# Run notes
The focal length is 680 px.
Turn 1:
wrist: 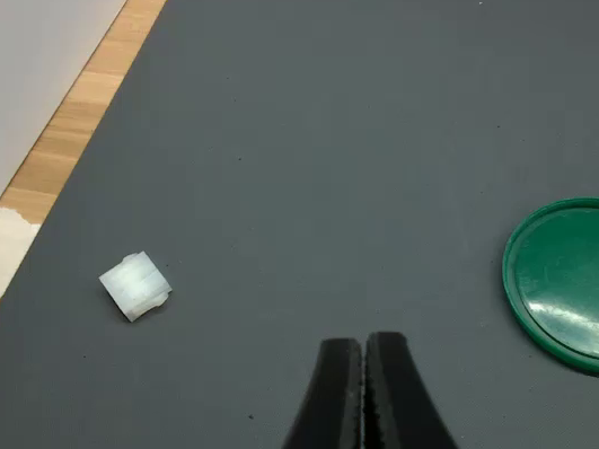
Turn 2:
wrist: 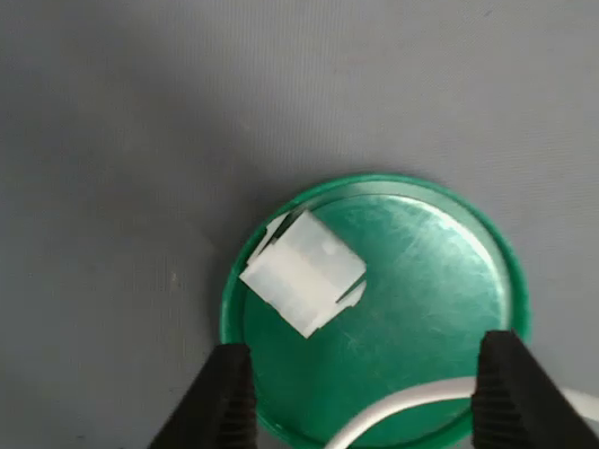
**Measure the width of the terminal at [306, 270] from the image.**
About 3.1 cm

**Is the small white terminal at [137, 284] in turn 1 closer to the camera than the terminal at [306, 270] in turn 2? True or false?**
False

